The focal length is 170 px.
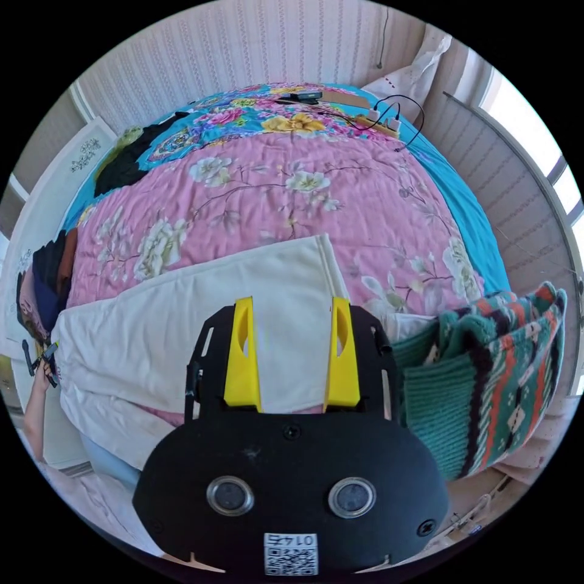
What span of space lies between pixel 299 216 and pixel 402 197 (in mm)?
239

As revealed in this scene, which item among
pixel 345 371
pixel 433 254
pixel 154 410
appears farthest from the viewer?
pixel 433 254

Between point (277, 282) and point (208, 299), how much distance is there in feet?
0.341

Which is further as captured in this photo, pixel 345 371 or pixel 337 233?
pixel 337 233

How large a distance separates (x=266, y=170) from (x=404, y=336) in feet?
1.295

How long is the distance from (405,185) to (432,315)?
0.300 meters

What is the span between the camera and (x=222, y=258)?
0.247 m

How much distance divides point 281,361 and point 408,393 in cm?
16.0

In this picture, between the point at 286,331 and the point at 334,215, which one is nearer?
the point at 286,331

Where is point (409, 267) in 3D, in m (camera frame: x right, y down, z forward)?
(0.209, -0.052, 0.253)

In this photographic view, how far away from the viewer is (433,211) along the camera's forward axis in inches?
10.81

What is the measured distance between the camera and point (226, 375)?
67 mm

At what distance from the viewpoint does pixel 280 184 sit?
294 mm

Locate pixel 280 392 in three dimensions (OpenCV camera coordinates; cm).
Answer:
(-1.3, 12.4, 20.6)

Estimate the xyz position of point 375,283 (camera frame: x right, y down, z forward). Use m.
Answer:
(0.132, -0.022, 0.247)

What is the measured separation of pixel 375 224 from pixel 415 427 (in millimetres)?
309

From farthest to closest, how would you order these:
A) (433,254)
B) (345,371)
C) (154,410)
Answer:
(433,254) → (154,410) → (345,371)

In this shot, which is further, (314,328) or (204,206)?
(204,206)

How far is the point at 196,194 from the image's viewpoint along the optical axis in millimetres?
297

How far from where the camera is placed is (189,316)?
0.739ft

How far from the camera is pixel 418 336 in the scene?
0.565ft

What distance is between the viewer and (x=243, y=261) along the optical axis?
243 mm

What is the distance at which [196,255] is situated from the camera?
0.267m
